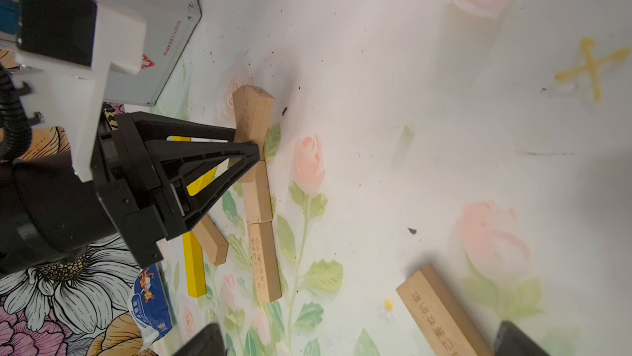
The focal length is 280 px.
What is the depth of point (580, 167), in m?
0.131
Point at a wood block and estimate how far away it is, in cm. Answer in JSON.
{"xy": [206, 232], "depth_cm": 36.9}
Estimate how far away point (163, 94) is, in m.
0.491
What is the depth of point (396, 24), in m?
0.189
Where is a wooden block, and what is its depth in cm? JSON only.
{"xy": [463, 352], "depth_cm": 15.5}
